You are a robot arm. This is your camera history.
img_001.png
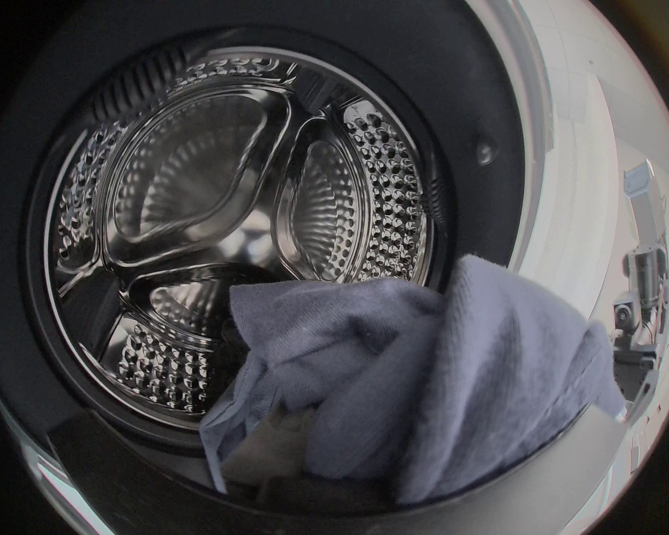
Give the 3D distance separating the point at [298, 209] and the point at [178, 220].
19.2 cm.
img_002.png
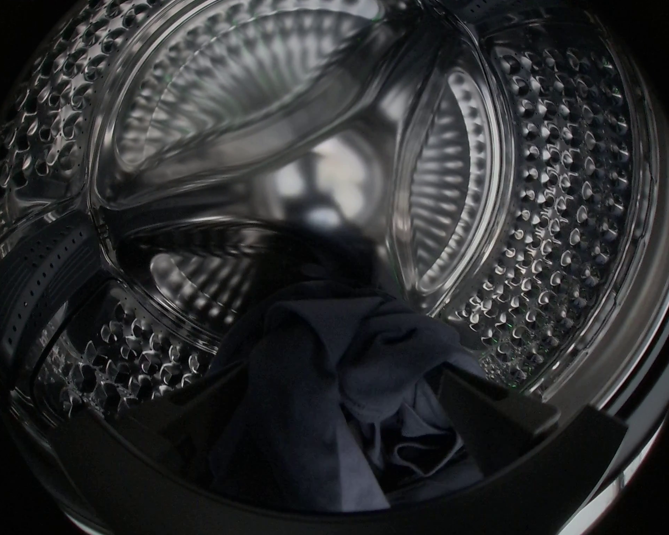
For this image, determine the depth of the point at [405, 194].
14.3 cm.
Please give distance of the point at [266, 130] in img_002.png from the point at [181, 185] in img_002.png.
8.0 cm.
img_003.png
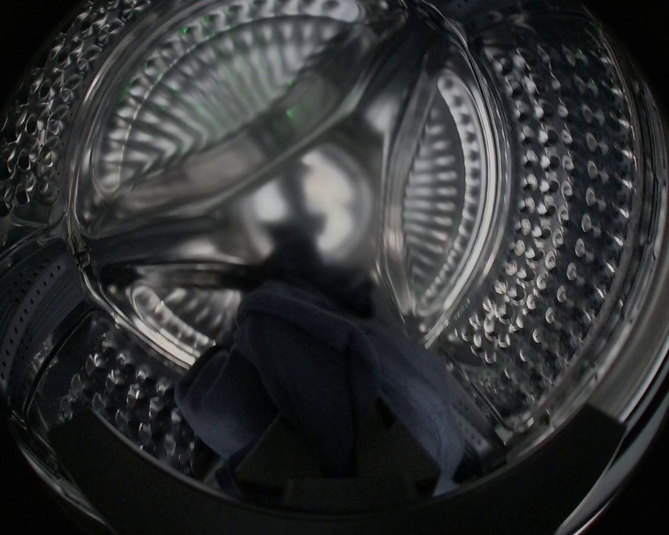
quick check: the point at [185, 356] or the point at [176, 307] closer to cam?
The point at [176, 307].
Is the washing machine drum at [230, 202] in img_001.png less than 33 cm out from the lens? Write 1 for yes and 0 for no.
1
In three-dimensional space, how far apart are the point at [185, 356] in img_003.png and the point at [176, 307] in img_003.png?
8.3 cm.
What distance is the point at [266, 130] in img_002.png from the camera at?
9.8 cm.
